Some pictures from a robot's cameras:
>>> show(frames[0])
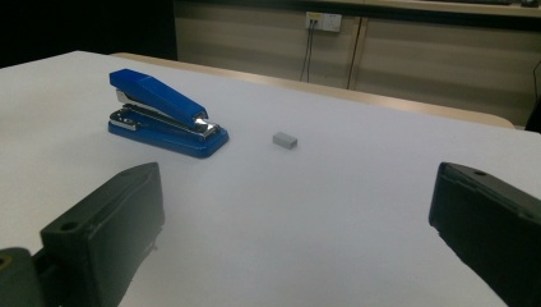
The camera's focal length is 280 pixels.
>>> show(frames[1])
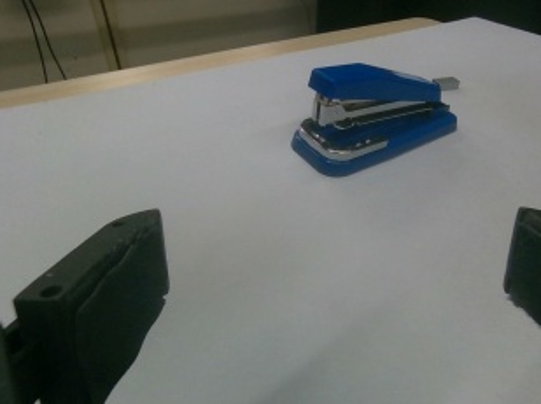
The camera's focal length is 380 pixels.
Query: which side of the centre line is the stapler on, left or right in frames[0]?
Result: left
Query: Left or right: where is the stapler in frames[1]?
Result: right
